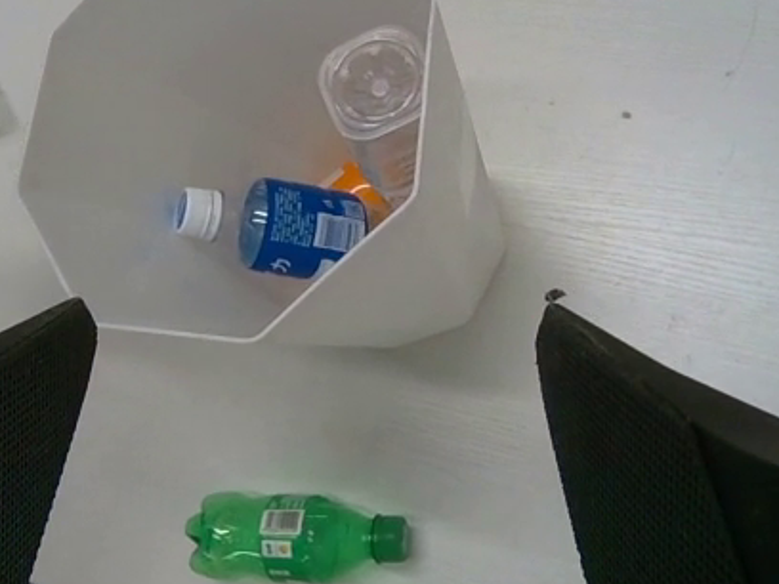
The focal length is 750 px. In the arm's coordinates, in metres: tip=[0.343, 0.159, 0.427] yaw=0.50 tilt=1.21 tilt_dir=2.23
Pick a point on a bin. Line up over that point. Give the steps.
Bin: pixel (180, 81)
Going straight down, the gripper lands at: (570, 419)
Offset right in the image ≈ -0.181 m
Offset up in the image ≈ 0.184 m
Image right, in the arm's axes = (cos(yaw), sin(yaw)) = (cos(0.50), sin(0.50)) = (0.878, 0.479)
Image up, in the arm's axes = (-sin(yaw), cos(yaw)) = (-0.479, 0.878)
Move = offset right × image right + offset up × image up = -0.181 × (0.878, 0.479) + 0.184 × (-0.479, 0.878) = (-0.247, 0.075) m
Goal = tip + move = (0.343, 0.159) + (-0.247, 0.075) = (0.096, 0.234) m
Length of the move = √((-0.247)² + 0.075²) = 0.258 m
Lined up already (within 0.02 m)? 0.258 ≥ 0.02, so no
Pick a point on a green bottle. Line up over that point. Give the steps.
Green bottle: pixel (291, 537)
Going straight down, the gripper lands at: (570, 419)
Offset right in the image ≈ -0.181 m
Offset up in the image ≈ -0.079 m
Image right, in the arm's axes = (cos(yaw), sin(yaw)) = (cos(0.50), sin(0.50)) = (0.878, 0.479)
Image up, in the arm's axes = (-sin(yaw), cos(yaw)) = (-0.479, 0.878)
Move = offset right × image right + offset up × image up = -0.181 × (0.878, 0.479) + (-0.079) × (-0.479, 0.878) = (-0.121, -0.156) m
Goal = tip + move = (0.343, 0.159) + (-0.121, -0.156) = (0.222, 0.003) m
Length of the move = √((-0.121)² + (-0.156)²) = 0.197 m
Lined up already (within 0.02 m)? 0.197 ≥ 0.02, so no
